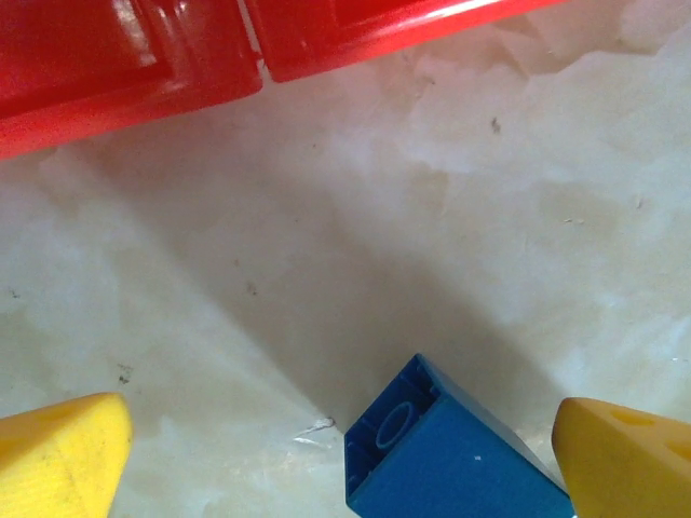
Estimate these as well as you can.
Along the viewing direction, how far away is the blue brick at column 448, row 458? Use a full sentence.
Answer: Measured from the camera, the blue brick at column 448, row 458 is 8.7 centimetres away.
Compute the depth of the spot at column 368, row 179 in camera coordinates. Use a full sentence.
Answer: The spot at column 368, row 179 sits 11.5 centimetres from the camera.
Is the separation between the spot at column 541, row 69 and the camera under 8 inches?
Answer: Yes
